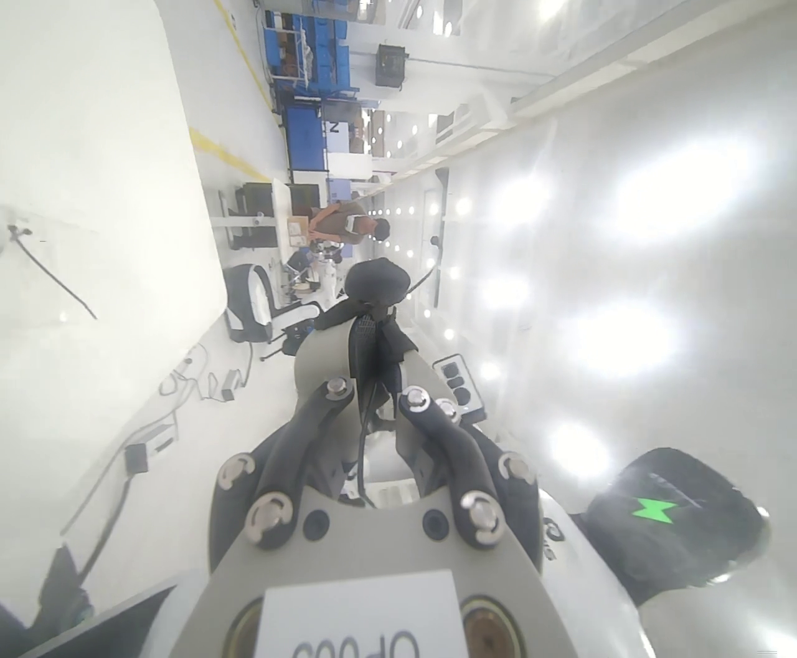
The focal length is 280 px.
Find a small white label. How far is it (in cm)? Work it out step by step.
Location: (408, 615)
Edges: (262, 614), (459, 614)
Size in pixels = 459 - 262 = 197 px
Real size ≈ 3.4 cm
Depth = focal length * real size / size in pixels = 280 * 3.4 / 197 = 4.8 cm
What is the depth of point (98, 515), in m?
1.077
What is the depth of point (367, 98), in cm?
524.4
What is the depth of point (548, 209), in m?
4.224
